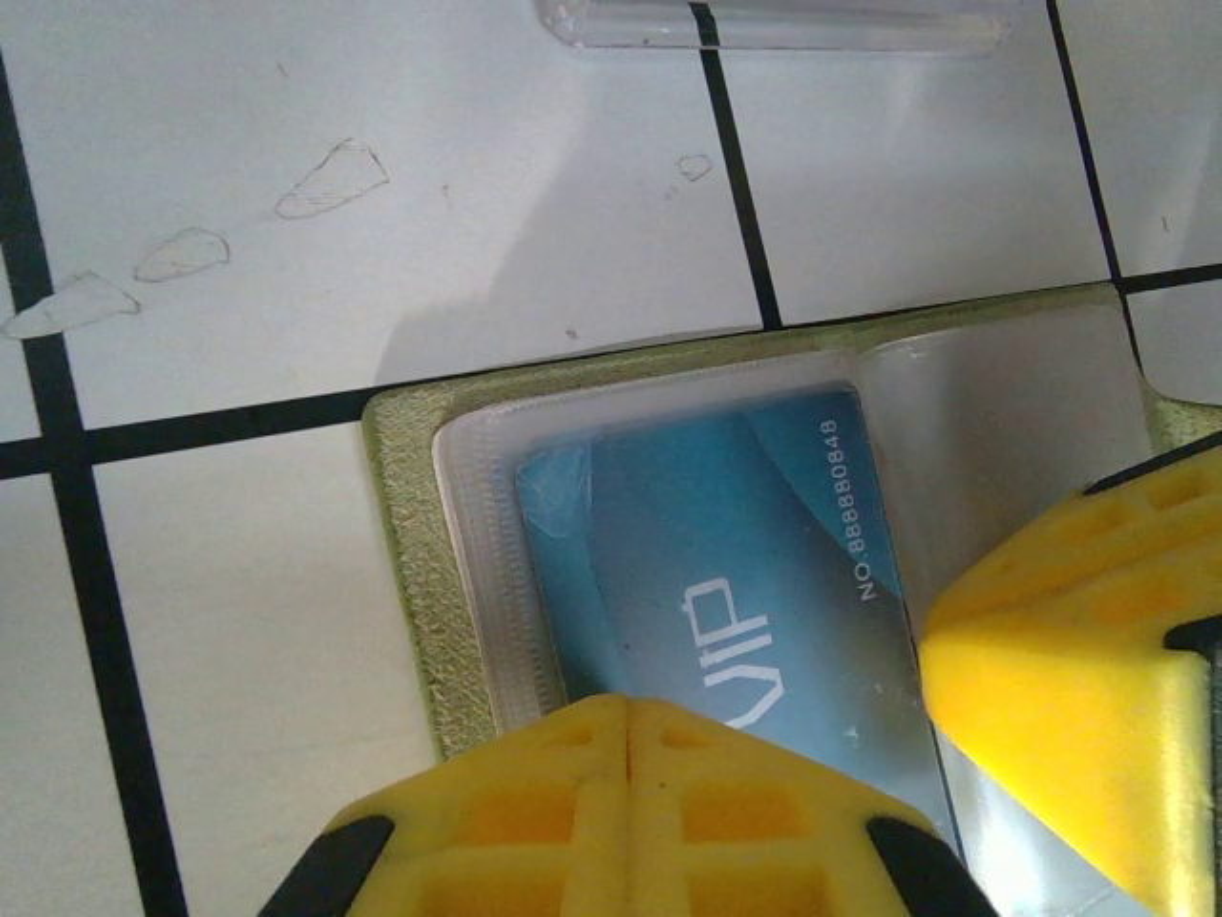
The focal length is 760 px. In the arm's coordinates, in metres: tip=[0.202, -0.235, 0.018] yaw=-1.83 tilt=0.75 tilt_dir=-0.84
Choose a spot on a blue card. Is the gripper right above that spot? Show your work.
Blue card: pixel (707, 575)
Spot straight below the gripper: (579, 721)
Gap right in the picture ≈ 0.012 m
Gap up in the picture ≈ 0.020 m
Picture right, in the arm's axes = (cos(yaw), sin(yaw)) = (cos(-1.83), sin(-1.83)) = (-0.256, -0.967)
Picture up, in the arm's axes = (-sin(yaw), cos(yaw)) = (0.967, -0.256)
Move = gap right × picture right + gap up × picture up = 0.012 × (-0.256, -0.967) + 0.020 × (0.967, -0.256) = (0.016, -0.017) m
Target = tip + move = (0.202, -0.235) + (0.016, -0.017) = (0.218, -0.252) m
Length of the move = √(0.016² + (-0.017)²) = 0.023 m
Lined up (within 0.02 m)? 0.023 ≥ 0.02, so no
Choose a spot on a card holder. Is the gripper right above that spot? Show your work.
Card holder: pixel (405, 575)
Spot straight below the gripper: (579, 721)
Gap right in the picture ≈ -0.025 m
Gap up in the picture ≈ 0.019 m
Picture right, in the arm's axes = (cos(yaw), sin(yaw)) = (cos(-1.83), sin(-1.83)) = (-0.256, -0.967)
Picture up, in the arm's axes = (-sin(yaw), cos(yaw)) = (0.967, -0.256)
Move = gap right × picture right + gap up × picture up = -0.025 × (-0.256, -0.967) + 0.019 × (0.967, -0.256) = (0.025, 0.019) m
Target = tip + move = (0.202, -0.235) + (0.025, 0.019) = (0.227, -0.216) m
Length of the move = √(0.025² + 0.019²) = 0.031 m
Lined up (within 0.02 m)? 0.031 ≥ 0.02, so no
